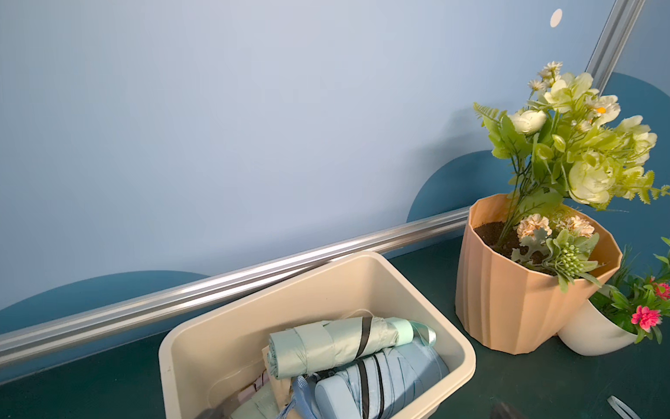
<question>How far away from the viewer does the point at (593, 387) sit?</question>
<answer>around 37.3 centimeters</answer>
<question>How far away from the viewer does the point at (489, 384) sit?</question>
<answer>around 38.3 centimeters</answer>
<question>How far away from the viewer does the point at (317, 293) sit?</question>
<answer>around 38.9 centimeters</answer>
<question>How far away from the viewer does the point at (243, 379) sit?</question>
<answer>around 37.1 centimeters</answer>
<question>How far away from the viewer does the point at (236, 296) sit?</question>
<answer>around 45.2 centimeters</answer>
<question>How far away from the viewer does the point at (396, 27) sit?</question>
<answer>around 39.7 centimeters</answer>
